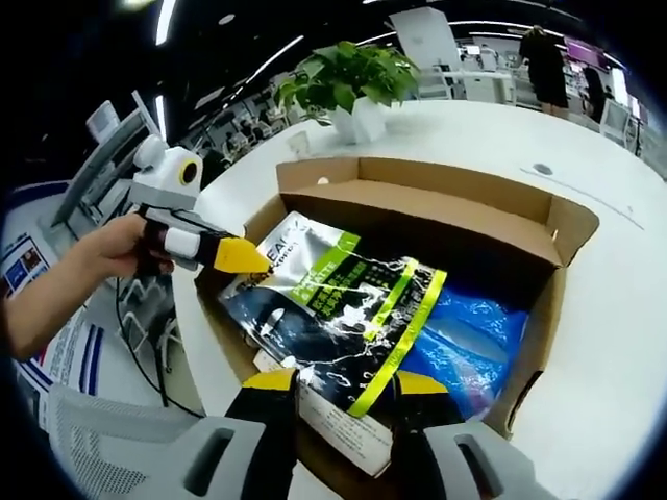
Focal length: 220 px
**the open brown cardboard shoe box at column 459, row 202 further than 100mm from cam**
yes

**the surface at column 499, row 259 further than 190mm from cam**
no

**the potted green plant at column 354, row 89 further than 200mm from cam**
yes

